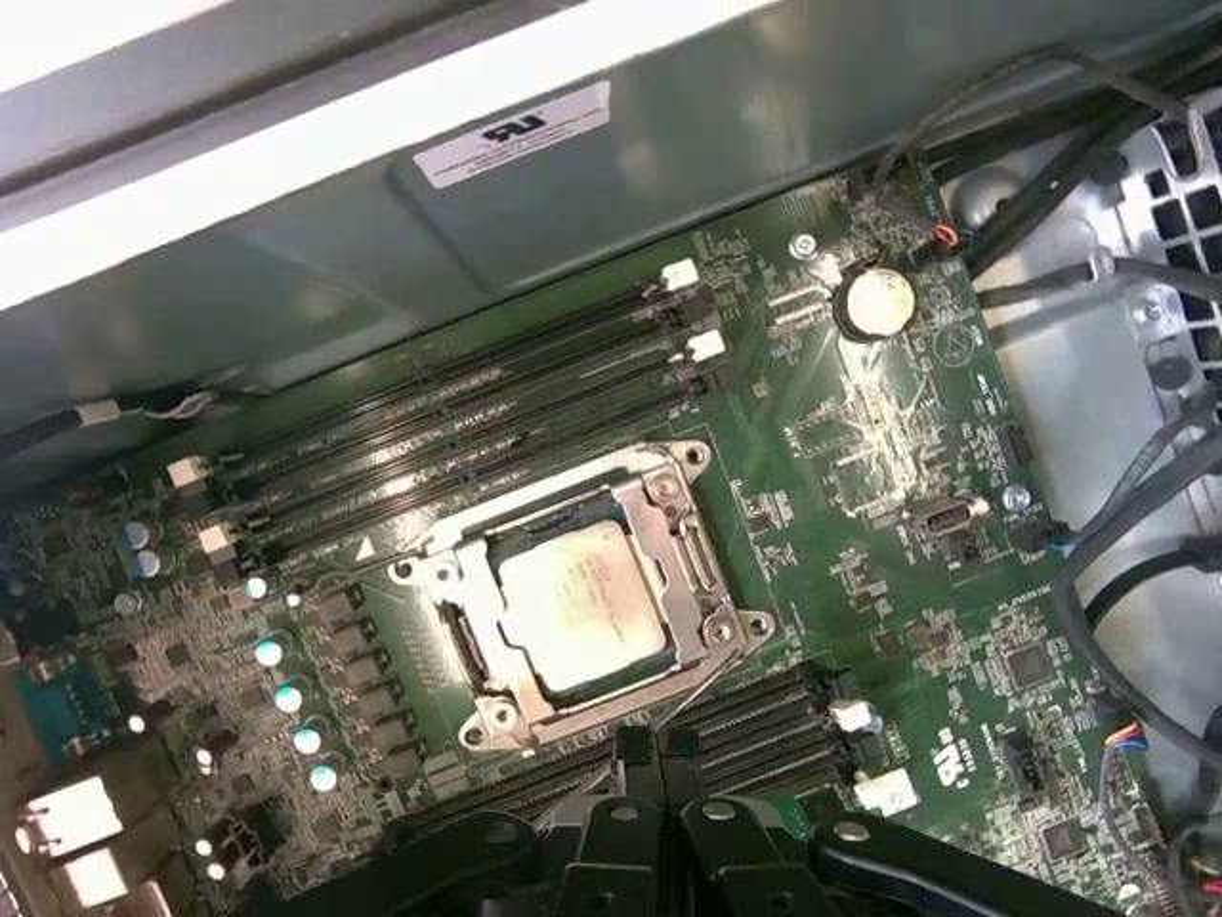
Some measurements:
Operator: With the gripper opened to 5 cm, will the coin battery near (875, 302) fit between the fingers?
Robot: yes
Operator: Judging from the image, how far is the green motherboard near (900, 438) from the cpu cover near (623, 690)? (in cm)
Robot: 11.2 cm
